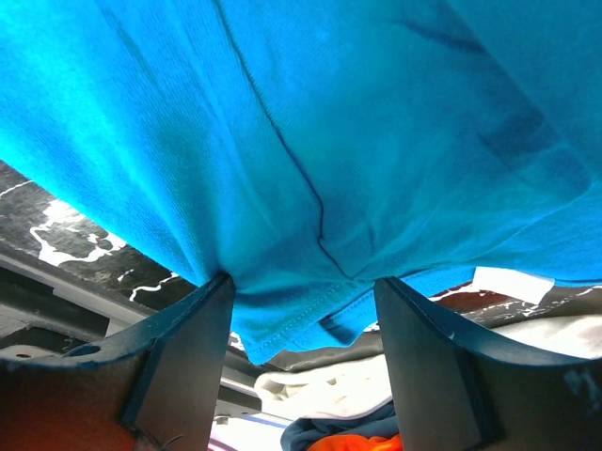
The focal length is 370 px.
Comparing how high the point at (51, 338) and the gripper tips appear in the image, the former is lower.
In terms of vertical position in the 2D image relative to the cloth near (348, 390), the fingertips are further up.
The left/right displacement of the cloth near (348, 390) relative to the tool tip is 32 millimetres right.
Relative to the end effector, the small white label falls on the right.
